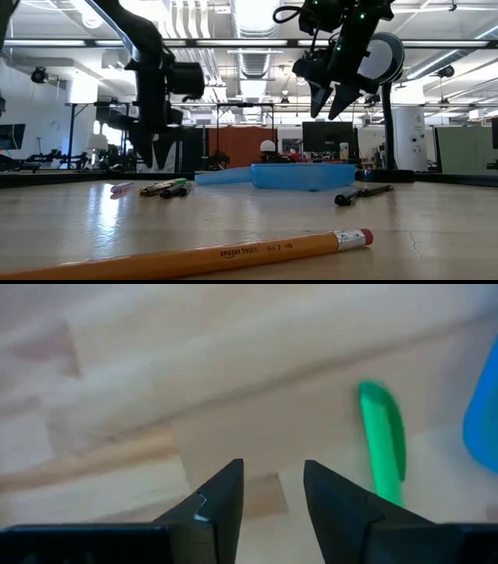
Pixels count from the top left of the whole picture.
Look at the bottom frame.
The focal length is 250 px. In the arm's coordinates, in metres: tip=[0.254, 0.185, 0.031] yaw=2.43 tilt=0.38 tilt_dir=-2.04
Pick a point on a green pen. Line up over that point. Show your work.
Green pen: at (383, 442)
Spot straight below the gripper: (274, 460)
Error right in the picture ~ 0.057 m
Error up in the picture ~ 0.011 m
Picture right, in the arm's axes = (cos(yaw), sin(yaw)) = (cos(2.43), sin(2.43)) = (-0.757, 0.653)
Picture up, in the arm's axes = (-sin(yaw), cos(yaw)) = (-0.653, -0.757)
Move = error right * picture right + error up * picture up = 0.057 * (-0.757, 0.653) + 0.011 * (-0.653, -0.757) = (-0.050, 0.029) m
Goal = tip + move = (0.254, 0.185) + (-0.050, 0.029) = (0.204, 0.214) m
Length of the move = sqrt((-0.050)**2 + 0.029**2) = 0.058 m
Lined up before the move (within 0.02 m)? 0.058 >= 0.02, so no
